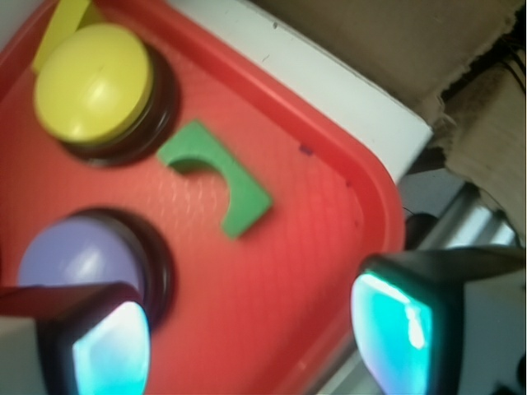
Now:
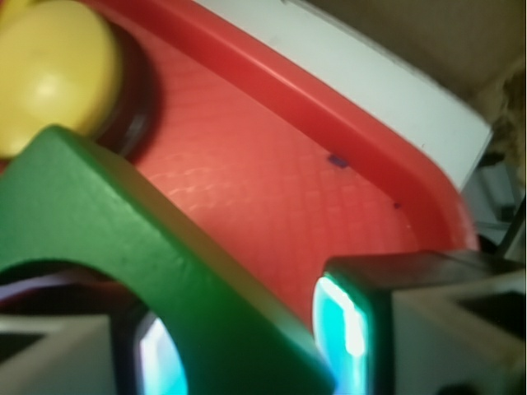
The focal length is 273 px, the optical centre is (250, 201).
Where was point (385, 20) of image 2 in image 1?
[350, 43]
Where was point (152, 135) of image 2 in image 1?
[173, 128]
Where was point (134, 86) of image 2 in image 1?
[161, 93]
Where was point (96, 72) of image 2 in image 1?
[137, 85]
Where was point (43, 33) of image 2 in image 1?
[98, 54]
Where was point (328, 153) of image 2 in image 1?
[299, 143]
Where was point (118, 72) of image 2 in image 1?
[151, 84]
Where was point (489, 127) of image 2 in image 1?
[429, 127]
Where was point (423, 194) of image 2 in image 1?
[363, 176]
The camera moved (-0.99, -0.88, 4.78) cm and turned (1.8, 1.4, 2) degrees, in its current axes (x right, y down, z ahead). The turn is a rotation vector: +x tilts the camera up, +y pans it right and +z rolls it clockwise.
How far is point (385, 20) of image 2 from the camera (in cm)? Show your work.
In image 1: (350, 43)
Lens distortion: too large to triangulate
Estimated depth ≈ 12.7 cm
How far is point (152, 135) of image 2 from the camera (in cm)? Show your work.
In image 1: (173, 128)
Lens distortion: small
With the camera's turn undone = (173, 128) rotated by (-1.8, -1.4, -2) degrees = (164, 139)
Parallax in x = 164 - 152 = 12 px
Pixels from centre = 164 - 250 = -86 px
Depth = (focal length · move right - pixels from centre · move ahead) / parallax = (273 · (-0.99) - (-86) · 4.78) / 12 = (-270.27 - (-411.08)) / 12 = 140.81 / 12 = 11.7 cm
